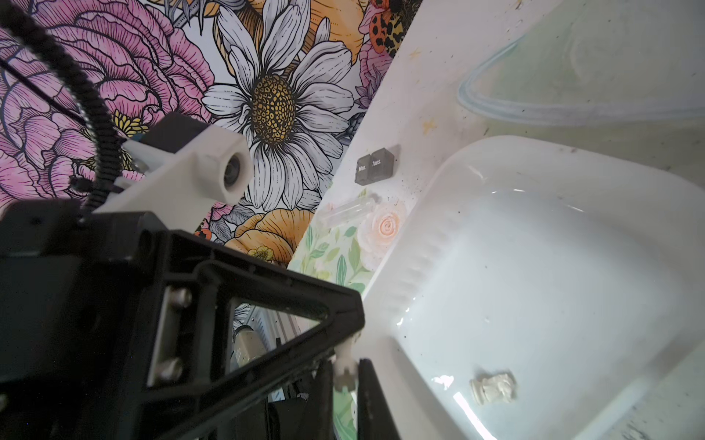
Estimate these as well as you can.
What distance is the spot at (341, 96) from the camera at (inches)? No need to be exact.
19 in
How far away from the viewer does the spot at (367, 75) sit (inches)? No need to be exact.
19 in
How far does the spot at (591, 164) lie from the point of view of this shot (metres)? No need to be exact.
0.14 m
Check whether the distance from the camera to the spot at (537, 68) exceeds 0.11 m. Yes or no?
Yes
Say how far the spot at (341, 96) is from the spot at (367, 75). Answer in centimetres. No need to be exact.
6 cm
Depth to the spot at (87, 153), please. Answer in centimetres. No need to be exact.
35 cm
